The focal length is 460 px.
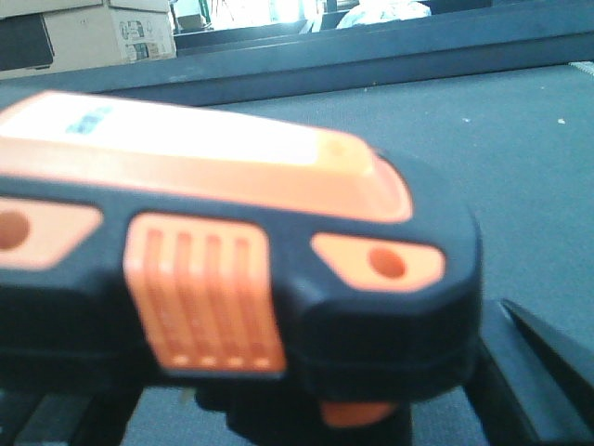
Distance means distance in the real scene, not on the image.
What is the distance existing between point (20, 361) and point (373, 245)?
52 mm

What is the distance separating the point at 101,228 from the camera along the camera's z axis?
6.3 centimetres

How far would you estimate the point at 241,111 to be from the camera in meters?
0.699

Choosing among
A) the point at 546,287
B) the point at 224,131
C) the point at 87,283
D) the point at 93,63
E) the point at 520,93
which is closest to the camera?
the point at 87,283

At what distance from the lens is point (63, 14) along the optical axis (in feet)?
2.401

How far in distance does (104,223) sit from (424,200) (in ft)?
0.164

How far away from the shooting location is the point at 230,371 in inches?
2.73

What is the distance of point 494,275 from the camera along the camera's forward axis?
11.97 inches

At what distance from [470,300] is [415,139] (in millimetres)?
471

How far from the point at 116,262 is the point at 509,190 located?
391mm

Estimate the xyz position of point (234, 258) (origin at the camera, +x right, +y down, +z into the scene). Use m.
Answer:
(-0.008, 0.007, 0.063)

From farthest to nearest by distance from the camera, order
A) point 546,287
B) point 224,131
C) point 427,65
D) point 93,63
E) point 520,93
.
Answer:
point 93,63 > point 427,65 > point 520,93 > point 546,287 > point 224,131

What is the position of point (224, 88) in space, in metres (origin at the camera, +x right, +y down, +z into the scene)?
(-0.114, -0.193, 0.737)

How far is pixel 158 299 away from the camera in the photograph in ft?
0.202

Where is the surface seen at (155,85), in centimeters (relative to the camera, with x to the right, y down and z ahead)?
(-22.5, -20.0, 74.6)

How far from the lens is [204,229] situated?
0.213 ft

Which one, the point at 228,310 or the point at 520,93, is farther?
the point at 520,93

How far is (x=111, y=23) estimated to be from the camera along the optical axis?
2.412ft

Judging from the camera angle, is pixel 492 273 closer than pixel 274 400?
No

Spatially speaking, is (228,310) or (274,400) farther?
(274,400)

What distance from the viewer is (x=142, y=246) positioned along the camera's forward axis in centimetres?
6.2

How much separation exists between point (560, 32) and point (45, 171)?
0.746 metres
